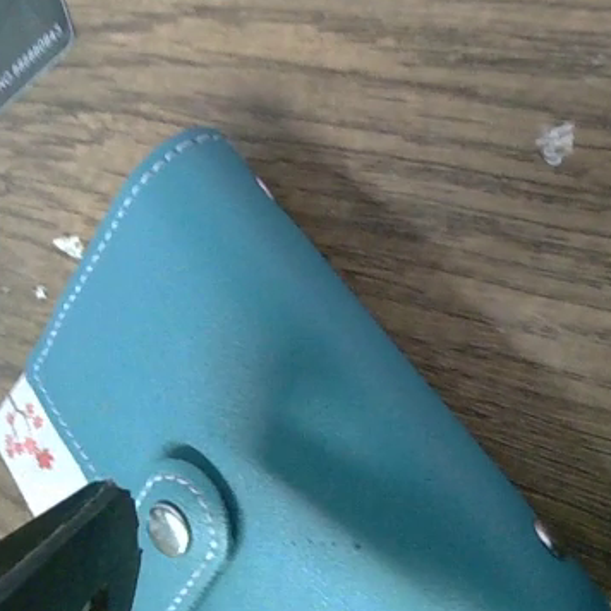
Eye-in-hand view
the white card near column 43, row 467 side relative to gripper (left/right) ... left
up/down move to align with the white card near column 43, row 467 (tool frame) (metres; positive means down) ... 0.043
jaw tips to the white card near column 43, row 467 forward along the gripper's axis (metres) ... 0.060
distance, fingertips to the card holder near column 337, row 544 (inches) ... 0.4
